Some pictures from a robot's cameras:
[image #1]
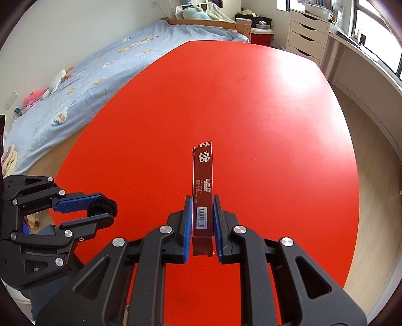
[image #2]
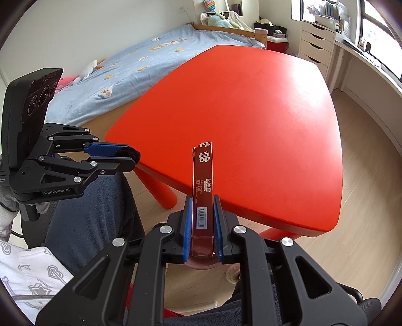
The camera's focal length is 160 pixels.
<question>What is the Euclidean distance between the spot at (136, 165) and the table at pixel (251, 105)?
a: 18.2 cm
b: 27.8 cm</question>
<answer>b</answer>
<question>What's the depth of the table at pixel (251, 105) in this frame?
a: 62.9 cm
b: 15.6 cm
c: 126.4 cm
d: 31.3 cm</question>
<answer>d</answer>
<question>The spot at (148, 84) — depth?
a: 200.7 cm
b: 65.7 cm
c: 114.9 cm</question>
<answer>b</answer>
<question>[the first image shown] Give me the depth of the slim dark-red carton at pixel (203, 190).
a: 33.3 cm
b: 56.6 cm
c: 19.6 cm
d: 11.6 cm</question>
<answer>d</answer>
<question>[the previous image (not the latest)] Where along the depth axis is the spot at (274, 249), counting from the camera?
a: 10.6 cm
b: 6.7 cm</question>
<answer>b</answer>
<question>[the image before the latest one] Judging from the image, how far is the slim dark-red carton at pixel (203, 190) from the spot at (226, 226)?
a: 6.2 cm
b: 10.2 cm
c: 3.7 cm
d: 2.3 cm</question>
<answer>c</answer>
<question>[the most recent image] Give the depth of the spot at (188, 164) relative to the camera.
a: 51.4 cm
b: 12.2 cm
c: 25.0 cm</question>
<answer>c</answer>
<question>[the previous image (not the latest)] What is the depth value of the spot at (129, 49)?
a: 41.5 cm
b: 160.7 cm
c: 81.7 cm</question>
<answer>c</answer>
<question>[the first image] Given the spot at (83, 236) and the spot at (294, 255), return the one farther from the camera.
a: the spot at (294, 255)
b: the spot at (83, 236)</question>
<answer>b</answer>
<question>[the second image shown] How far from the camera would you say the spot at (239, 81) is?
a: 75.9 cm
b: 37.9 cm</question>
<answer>b</answer>
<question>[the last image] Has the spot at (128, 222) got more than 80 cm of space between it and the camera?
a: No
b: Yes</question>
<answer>a</answer>
